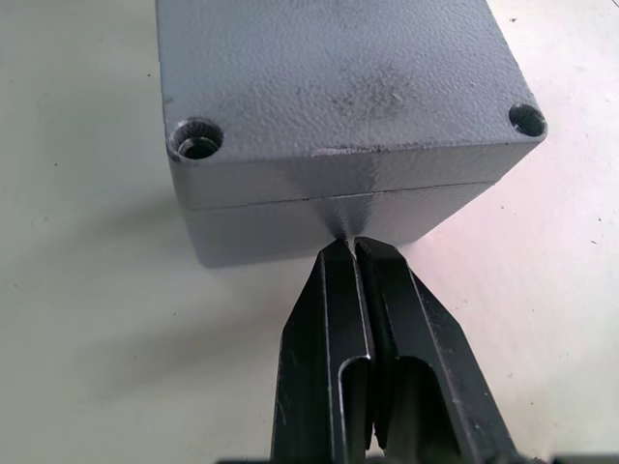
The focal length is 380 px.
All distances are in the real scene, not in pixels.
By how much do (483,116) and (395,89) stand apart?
0.017 meters

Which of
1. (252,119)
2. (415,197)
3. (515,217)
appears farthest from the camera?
(515,217)

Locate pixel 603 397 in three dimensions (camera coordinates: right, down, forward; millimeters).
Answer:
(88, 51, 113)

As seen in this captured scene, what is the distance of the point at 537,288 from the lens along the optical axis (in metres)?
0.124

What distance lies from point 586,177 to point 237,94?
0.148 metres

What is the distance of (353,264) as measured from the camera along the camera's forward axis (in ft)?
0.286

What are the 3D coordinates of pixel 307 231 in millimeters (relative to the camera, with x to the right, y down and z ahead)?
(-1, 1, 90)

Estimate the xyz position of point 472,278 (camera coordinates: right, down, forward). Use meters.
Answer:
(0.052, 0.016, 0.121)

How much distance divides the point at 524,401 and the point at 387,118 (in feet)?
0.310

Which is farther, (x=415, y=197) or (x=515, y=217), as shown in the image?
(x=515, y=217)

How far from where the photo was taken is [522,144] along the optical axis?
6.9 centimetres

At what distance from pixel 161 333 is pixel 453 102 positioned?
0.087m

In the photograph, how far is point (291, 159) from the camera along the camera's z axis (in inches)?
2.37

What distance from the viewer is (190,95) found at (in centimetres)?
6.1

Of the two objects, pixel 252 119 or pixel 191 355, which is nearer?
pixel 252 119

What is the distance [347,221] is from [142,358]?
6.2 cm

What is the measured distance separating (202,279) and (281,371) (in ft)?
0.169

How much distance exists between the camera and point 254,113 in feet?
0.201

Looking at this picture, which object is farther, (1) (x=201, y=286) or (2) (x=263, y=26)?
(1) (x=201, y=286)

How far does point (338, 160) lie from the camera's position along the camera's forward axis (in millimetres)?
63

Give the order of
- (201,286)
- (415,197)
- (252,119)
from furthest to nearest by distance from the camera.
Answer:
(201,286) → (415,197) → (252,119)

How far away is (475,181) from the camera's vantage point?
0.263 feet

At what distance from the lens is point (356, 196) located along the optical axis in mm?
77
